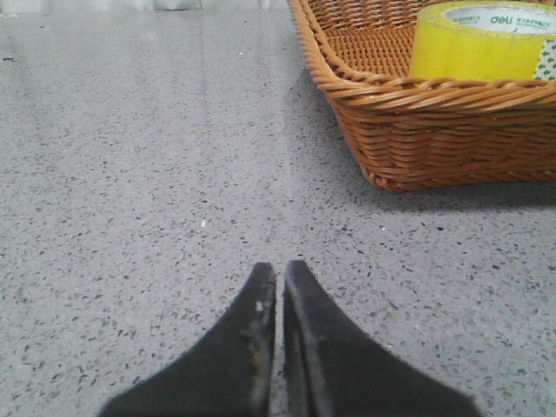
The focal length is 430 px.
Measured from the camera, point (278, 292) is 9.7 cm away.
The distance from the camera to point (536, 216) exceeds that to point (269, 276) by 10.9 cm.
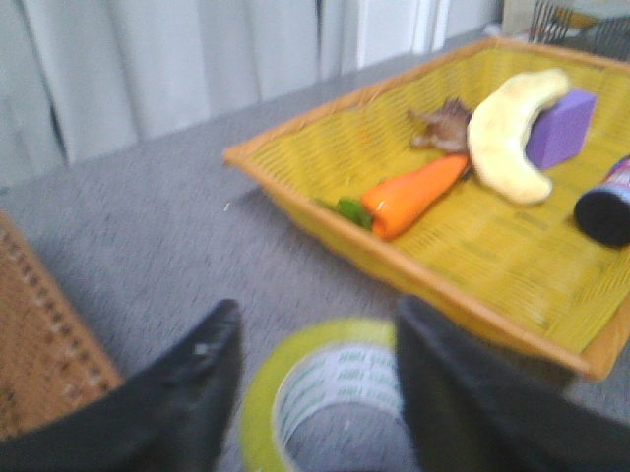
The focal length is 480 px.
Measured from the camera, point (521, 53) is 56.0 cm away.
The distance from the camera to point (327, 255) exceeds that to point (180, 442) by 30.2 cm.
